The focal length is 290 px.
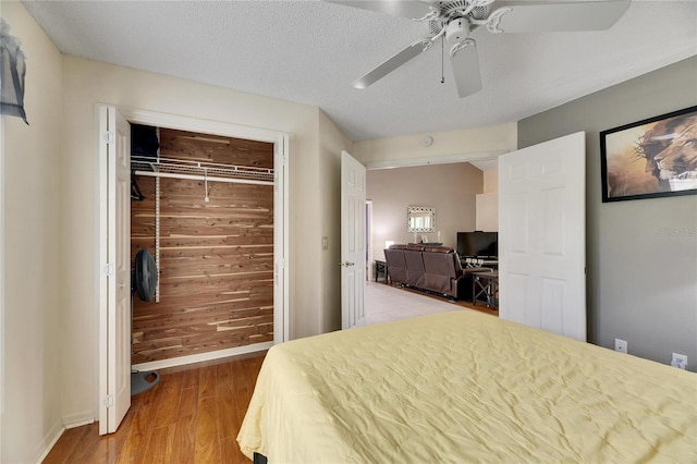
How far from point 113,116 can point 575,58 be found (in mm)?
3068

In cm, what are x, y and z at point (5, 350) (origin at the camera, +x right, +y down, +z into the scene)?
(-156, 54, 132)

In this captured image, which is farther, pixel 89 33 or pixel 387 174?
pixel 387 174

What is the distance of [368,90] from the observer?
2432mm

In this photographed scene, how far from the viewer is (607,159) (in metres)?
2.36

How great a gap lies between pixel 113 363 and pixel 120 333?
0.18m

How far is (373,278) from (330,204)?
479 cm

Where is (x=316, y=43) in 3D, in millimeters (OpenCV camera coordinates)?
(-199, -1172, 1793)

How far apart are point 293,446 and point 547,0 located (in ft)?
6.18

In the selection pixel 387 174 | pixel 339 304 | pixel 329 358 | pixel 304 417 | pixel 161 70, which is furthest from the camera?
pixel 387 174

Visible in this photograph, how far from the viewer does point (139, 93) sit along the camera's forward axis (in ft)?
6.88

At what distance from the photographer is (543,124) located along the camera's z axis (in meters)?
2.83

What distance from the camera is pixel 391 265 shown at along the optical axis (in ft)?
21.7

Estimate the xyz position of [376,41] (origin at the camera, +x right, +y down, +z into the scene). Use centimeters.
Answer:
(17, -118, 179)

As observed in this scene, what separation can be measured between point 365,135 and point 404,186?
455 centimetres

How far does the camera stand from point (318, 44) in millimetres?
1804

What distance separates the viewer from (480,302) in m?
5.16

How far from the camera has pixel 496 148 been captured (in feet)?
10.5

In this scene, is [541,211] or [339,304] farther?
[339,304]

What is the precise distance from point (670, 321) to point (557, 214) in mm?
1041

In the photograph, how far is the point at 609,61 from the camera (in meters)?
2.01

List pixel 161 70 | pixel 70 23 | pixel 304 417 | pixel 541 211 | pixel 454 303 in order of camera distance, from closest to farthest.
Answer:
1. pixel 304 417
2. pixel 70 23
3. pixel 161 70
4. pixel 541 211
5. pixel 454 303
